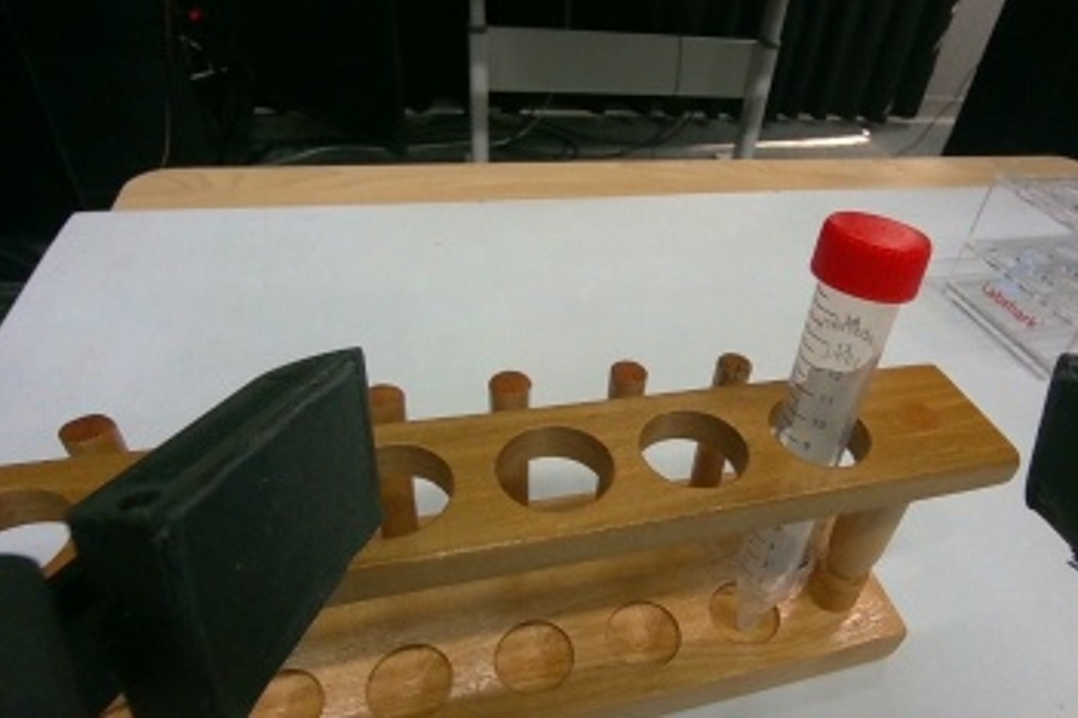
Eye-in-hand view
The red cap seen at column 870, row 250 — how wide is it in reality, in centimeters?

2.0 centimeters.

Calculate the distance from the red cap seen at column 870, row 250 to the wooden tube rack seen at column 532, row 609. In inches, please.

5.1 inches.

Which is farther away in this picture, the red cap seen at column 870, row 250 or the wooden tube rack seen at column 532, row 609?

The wooden tube rack.

